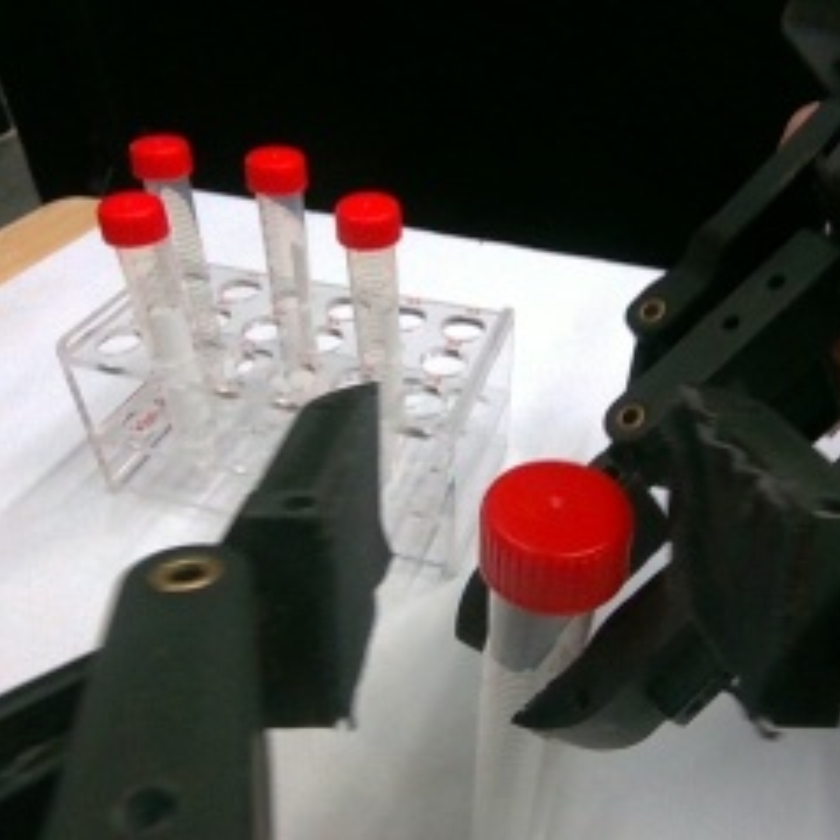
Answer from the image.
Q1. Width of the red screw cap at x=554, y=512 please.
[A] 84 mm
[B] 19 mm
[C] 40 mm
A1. [B] 19 mm

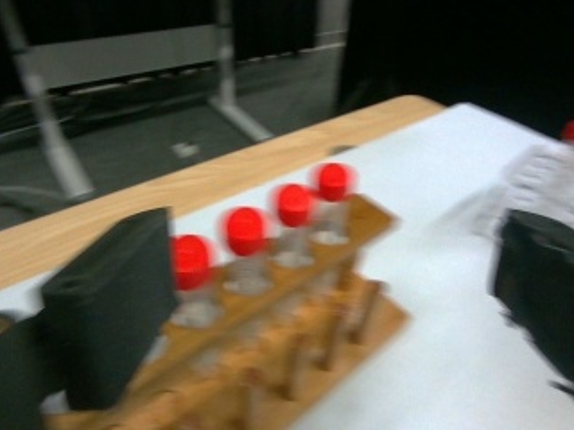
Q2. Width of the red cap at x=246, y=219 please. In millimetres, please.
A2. 16 mm

